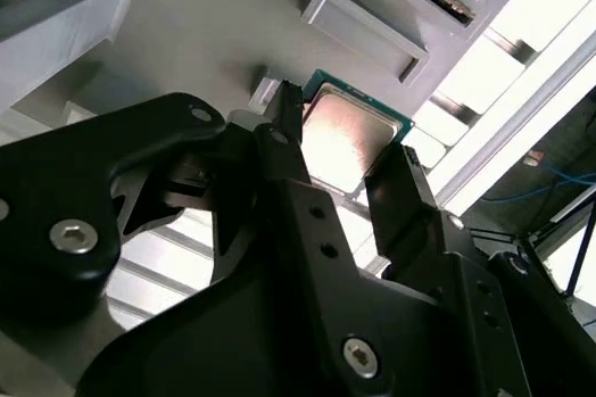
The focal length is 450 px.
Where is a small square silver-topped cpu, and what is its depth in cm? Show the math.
Position in the image: (348, 132)
Edge pixels: (320, 179), (362, 102)
Span in the image = √((362 − 320)² + (179 − 102)²) = 88 px
Physical span ≈ 3.1 cm
Depth = focal length × physical span ÷ span in the image = 450 × 3.1 ÷ 88 = 15.9 cm
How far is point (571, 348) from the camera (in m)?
0.090
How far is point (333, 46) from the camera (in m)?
0.206
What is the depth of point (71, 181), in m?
0.073
